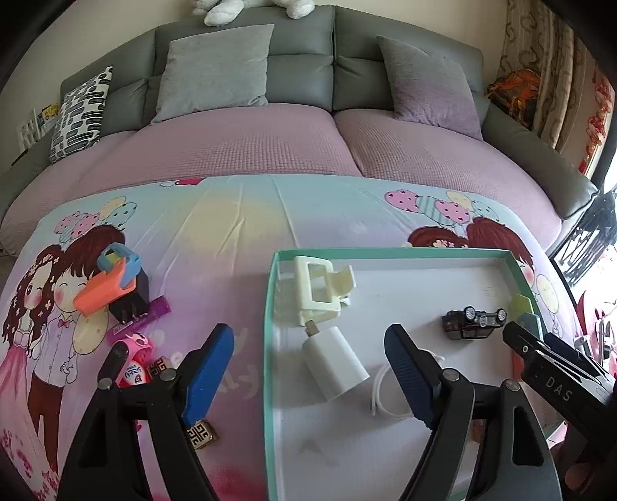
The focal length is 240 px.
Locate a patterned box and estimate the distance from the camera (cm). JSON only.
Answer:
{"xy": [199, 434], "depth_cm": 12.5}

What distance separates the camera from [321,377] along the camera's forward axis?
0.138 metres

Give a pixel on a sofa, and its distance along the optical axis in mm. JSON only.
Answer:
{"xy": [309, 126], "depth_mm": 516}

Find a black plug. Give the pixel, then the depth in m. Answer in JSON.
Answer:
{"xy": [134, 300], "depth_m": 0.170}

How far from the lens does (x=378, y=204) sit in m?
0.303

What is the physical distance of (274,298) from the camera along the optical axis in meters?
0.193

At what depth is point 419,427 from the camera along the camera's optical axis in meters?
0.138

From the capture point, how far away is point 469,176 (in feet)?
1.386

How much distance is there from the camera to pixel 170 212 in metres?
0.276

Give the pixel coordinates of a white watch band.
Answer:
[376,389]

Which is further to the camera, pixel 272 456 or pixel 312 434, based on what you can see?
pixel 312 434

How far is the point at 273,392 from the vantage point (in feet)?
0.518

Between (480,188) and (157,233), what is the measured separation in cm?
61.3

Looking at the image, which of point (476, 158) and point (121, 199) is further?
point (476, 158)

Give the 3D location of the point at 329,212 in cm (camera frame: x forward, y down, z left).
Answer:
(28.4, -6.5, -2.8)

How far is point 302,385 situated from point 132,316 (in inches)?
6.48

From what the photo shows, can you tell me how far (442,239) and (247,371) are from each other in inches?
10.50

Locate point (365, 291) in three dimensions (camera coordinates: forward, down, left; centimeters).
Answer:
(21.6, 2.5, -5.4)

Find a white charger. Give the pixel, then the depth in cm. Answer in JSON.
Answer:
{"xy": [334, 362], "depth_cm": 13.6}

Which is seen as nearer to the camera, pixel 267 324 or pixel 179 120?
pixel 267 324

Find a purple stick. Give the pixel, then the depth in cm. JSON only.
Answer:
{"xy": [141, 320], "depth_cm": 17.9}

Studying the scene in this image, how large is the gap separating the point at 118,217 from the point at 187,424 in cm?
34.6

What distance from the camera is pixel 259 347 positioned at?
0.601ft
